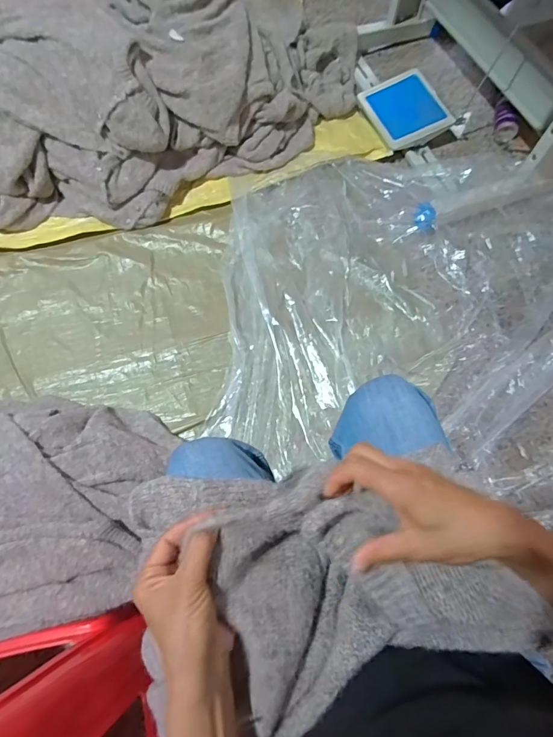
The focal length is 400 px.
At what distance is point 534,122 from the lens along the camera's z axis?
1.02 m

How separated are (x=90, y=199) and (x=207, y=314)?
0.44 m

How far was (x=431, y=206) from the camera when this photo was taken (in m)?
0.99

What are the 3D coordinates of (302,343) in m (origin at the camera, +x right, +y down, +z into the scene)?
(0.062, -0.059, 0.937)

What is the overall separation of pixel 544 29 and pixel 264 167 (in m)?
1.10

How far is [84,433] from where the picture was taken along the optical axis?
79.5 cm

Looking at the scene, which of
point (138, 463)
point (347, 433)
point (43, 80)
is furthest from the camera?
point (43, 80)

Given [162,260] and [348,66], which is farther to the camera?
[348,66]

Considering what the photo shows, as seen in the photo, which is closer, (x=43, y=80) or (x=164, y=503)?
(x=164, y=503)

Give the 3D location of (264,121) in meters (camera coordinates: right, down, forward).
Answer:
(-0.032, -0.665, 1.072)

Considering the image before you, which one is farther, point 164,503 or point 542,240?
point 542,240

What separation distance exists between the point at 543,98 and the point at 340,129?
1.658 feet

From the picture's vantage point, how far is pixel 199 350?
96.4cm

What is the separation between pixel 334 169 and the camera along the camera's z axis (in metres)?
1.09

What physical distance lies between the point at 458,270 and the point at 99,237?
0.94 meters

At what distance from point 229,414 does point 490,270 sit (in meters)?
0.74

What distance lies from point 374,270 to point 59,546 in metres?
0.88

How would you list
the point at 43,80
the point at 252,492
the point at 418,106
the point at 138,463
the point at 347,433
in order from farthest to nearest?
the point at 418,106 → the point at 43,80 → the point at 138,463 → the point at 347,433 → the point at 252,492

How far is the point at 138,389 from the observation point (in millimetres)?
943

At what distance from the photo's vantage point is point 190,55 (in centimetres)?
95.9

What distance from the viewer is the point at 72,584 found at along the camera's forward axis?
0.66 m

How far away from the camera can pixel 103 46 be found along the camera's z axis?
0.94m

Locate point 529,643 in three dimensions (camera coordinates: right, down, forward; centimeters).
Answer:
(24.4, 26.6, 38.4)
